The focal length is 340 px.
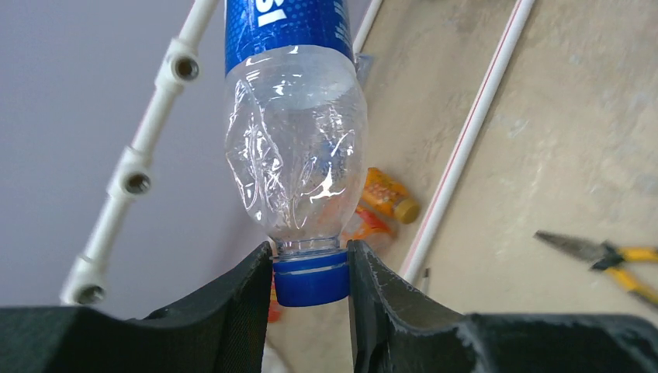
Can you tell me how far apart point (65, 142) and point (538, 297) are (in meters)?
0.735

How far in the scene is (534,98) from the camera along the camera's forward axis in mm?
475

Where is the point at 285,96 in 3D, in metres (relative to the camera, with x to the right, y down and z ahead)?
(-0.017, -0.033, 0.123)

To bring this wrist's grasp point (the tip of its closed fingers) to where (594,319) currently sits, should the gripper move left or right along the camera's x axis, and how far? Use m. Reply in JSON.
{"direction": "right", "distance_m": 0.035}

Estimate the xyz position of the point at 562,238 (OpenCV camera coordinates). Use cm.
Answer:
(27.3, 6.1, 39.5)

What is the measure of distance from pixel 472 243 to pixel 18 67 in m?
0.719

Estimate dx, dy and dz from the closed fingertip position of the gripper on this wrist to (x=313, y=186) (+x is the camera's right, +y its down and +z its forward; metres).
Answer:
(0.000, -0.025, -0.024)

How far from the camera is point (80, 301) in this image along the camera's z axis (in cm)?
40.2

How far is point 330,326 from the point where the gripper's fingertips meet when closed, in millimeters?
518

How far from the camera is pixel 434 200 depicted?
20.52 inches

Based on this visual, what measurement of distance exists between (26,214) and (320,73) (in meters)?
0.655

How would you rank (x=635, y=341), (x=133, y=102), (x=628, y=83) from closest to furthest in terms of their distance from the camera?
(x=635, y=341) < (x=628, y=83) < (x=133, y=102)

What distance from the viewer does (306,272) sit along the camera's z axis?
0.124m

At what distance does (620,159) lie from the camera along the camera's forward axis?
0.382 meters

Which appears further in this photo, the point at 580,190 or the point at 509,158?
the point at 509,158

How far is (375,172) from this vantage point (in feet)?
1.911

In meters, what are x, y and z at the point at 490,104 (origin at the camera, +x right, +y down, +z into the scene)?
(0.243, -0.128, 0.513)

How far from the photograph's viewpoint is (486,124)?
0.515 meters

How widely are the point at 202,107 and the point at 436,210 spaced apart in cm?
48.0

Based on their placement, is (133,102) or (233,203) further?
(233,203)

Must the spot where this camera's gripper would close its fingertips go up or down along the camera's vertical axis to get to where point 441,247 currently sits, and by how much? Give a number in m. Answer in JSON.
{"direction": "down", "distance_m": 0.066}

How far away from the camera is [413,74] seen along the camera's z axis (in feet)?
2.159

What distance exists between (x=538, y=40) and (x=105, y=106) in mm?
705

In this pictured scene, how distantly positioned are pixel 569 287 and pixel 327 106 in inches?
15.77

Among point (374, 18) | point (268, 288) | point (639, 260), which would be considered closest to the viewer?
point (268, 288)

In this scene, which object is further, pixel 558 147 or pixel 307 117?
pixel 558 147

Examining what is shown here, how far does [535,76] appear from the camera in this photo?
1.585 ft
